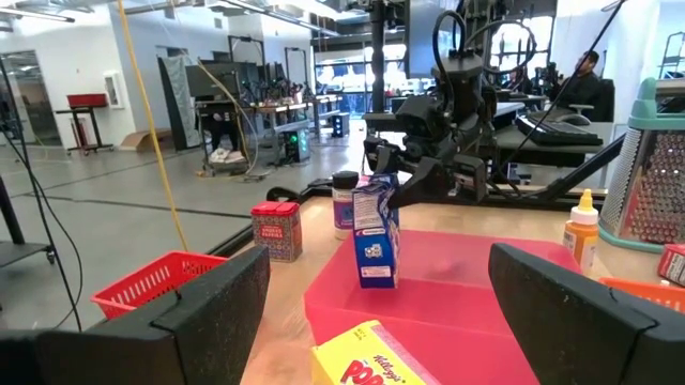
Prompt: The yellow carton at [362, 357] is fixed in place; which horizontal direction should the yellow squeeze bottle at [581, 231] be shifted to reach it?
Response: left

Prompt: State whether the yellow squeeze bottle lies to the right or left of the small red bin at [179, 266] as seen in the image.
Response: right

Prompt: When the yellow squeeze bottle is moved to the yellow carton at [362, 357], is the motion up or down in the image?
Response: down

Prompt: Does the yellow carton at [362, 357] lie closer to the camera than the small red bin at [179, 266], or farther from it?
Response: closer

